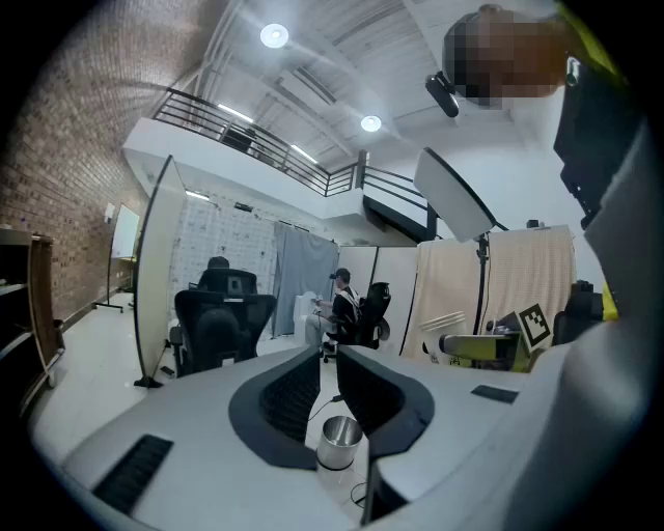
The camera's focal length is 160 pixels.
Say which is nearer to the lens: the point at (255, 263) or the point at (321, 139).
the point at (255, 263)
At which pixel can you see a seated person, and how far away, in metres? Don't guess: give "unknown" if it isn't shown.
(340, 306), 1.8 metres
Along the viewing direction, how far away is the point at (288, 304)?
2.4 metres
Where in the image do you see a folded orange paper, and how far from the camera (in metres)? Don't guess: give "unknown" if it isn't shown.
unknown
